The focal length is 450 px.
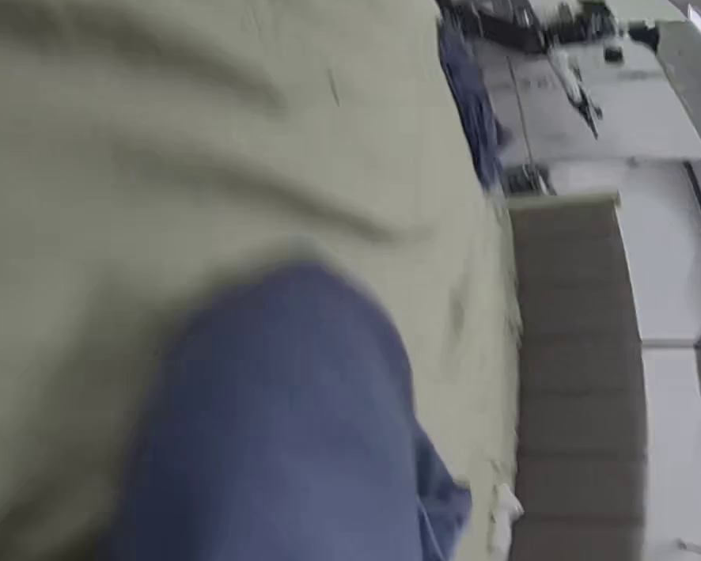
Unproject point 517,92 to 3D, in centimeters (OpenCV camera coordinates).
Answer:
(129.3, -154.2, 329.2)

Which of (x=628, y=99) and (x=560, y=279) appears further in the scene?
(x=628, y=99)

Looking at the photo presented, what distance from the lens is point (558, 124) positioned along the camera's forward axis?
2929mm

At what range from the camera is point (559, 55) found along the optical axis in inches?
87.57

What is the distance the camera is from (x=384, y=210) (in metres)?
0.26

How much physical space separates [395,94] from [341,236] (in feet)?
0.57

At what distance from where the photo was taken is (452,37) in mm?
696

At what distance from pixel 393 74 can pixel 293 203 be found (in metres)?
0.22

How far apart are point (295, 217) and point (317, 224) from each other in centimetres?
1.7

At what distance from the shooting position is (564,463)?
0.98 m

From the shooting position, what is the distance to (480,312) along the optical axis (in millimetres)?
563

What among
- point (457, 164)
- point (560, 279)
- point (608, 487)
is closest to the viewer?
point (457, 164)

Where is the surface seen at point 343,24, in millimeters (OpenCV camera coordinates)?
(-1, -155, 249)

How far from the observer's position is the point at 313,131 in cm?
18.6

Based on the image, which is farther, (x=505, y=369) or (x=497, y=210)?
(x=497, y=210)

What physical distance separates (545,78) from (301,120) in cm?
382.5

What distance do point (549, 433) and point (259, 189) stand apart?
1106mm

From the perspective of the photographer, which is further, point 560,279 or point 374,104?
point 560,279

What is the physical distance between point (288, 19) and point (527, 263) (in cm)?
123.9

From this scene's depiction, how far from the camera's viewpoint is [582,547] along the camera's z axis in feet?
2.86

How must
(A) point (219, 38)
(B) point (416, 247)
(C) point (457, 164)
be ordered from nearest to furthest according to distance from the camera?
(A) point (219, 38) → (B) point (416, 247) → (C) point (457, 164)

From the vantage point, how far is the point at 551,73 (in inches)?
129.15

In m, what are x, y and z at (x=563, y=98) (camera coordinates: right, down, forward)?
(1.570, -1.451, 3.065)
